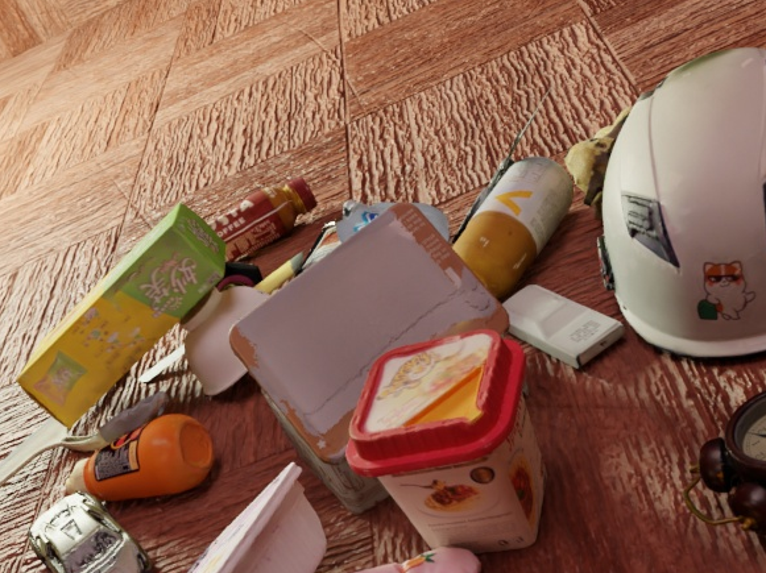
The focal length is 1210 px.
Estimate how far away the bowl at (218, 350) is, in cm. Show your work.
Edges: (241, 286), (208, 396)
Physical size ≈ 10.9 cm
Size in the image = √((241 − 208)² + (396 − 286)²) = 115 px
Distance from the camera = focal length × physical size ÷ size in the image = 1210 × 10.9 ÷ 115 = 114.7 cm
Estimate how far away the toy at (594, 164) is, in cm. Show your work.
Edges: (630, 106), (597, 213)
Physical size ≈ 10.1 cm
Size in the image = √((630 − 597)² + (213 − 106)²) = 112 px
Distance from the camera = focal length × physical size ÷ size in the image = 1210 × 10.1 ÷ 112 = 109.1 cm
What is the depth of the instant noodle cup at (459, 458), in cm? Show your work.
Edges: (478, 330), (478, 552)
Physical size ≈ 15.0 cm
Size in the image = 552 − 330 = 222 px
Distance from the camera = focal length × physical size ÷ size in the image = 1210 × 15.0 ÷ 222 = 81.8 cm
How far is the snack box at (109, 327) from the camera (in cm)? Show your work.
Edges: (37, 403), (212, 228)
Physical size ≈ 23.8 cm
Size in the image = √((212 − 37)² + (403 − 228)²) = 247 px
Distance from the camera = focal length × physical size ÷ size in the image = 1210 × 23.8 ÷ 247 = 116.6 cm
